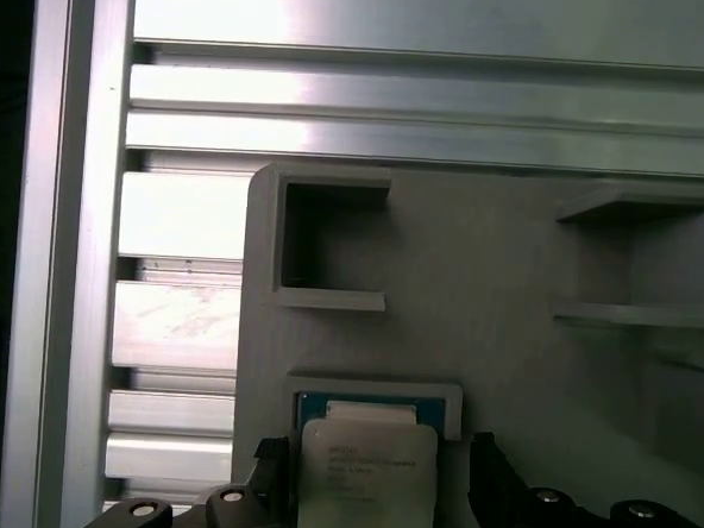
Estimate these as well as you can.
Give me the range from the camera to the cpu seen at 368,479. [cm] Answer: 14.5
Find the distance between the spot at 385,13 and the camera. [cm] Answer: 17.5
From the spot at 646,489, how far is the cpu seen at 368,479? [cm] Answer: 9.9
